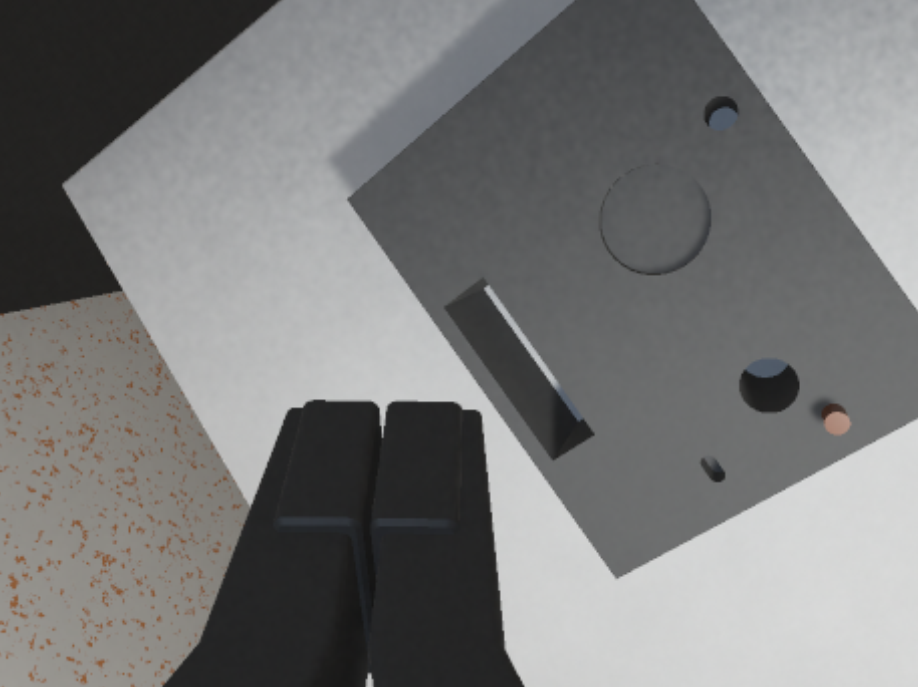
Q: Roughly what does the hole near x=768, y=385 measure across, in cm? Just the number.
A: 2.3
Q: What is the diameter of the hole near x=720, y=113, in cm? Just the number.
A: 1.3
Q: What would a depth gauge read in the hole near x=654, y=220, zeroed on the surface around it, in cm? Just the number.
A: 0.6
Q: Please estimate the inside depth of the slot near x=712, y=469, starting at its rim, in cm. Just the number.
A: 1.3
